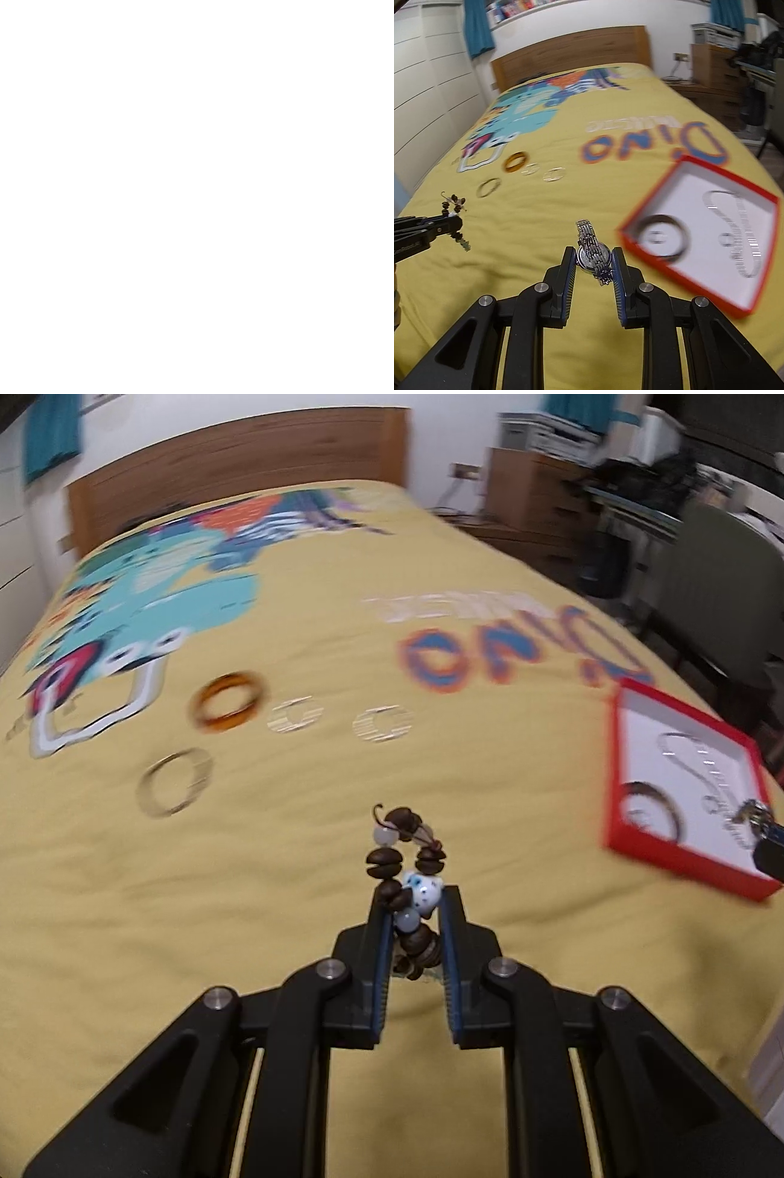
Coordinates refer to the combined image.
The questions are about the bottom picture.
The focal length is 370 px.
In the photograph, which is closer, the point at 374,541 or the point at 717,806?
the point at 717,806

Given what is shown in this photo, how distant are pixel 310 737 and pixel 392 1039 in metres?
0.244

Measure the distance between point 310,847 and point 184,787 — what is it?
13.5 centimetres

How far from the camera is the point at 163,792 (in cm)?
28.3

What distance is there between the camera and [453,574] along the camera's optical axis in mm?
603

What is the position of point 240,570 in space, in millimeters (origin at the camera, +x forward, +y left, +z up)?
(629, 319, 445)

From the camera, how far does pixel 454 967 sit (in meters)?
0.075

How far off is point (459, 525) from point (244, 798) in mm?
1593

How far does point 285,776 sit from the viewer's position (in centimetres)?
29.1

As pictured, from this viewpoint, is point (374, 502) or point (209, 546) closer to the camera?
point (209, 546)

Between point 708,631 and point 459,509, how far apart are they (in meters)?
1.422

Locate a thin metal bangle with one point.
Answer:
(174, 789)

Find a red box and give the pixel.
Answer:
(615, 781)

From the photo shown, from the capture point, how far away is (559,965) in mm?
202

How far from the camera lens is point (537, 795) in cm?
28.4

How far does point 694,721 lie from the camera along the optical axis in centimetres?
32.3

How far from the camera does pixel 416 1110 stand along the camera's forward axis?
149 mm

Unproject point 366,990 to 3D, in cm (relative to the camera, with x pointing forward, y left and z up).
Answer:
(6.8, 0.6, -4.2)

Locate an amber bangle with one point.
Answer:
(229, 697)

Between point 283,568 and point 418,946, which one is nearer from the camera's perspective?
point 418,946
